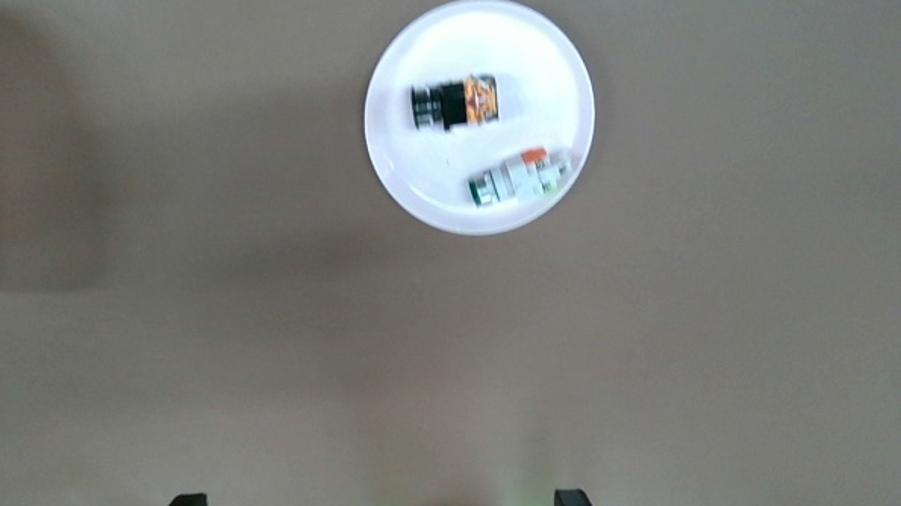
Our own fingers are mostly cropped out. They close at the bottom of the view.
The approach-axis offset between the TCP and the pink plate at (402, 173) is 35.6cm.
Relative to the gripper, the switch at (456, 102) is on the right.
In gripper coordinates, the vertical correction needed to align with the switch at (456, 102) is 17.0cm up.
